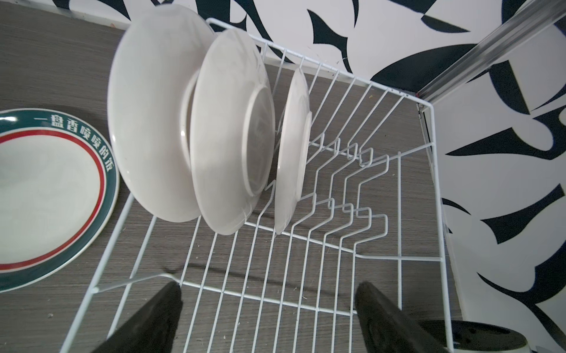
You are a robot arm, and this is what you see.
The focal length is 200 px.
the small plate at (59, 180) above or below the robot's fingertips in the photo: above
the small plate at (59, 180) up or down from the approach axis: down
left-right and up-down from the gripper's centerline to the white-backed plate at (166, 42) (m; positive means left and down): (0.086, -0.107)
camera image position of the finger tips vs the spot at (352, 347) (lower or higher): higher
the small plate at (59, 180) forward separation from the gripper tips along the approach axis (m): 0.161
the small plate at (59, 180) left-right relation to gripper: left
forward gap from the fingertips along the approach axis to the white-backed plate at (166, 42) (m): 0.114
